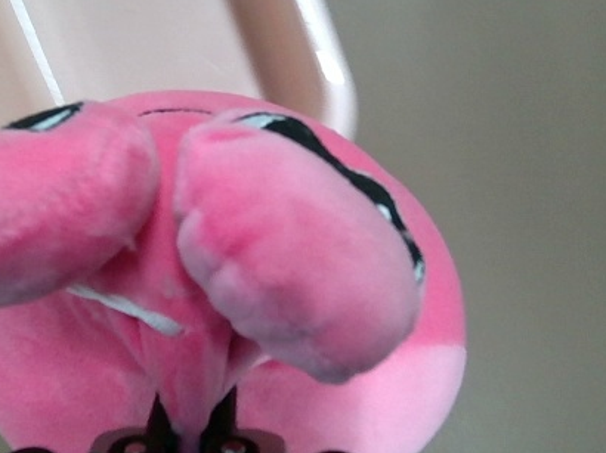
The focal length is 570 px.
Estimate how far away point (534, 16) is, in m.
0.44
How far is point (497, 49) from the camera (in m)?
0.44
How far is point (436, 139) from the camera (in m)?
0.46
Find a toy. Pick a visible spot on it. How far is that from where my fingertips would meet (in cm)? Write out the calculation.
Where the fingertips would meet: pixel (202, 409), depth: about 16.4 cm
Toy: pixel (179, 247), depth: about 12.3 cm
Forward = object depth - fingertip depth = 12.3 - 16.4 = -4.1 cm
Right of the fingertips: about -0.2 cm
Down from the fingertips: about -5.0 cm
Total distance = sqrt(forward^2 + right^2 + down^2) = sqrt((-4.1)^2 + (-0.2)^2 + (-5.0)^2) = 6.5 cm
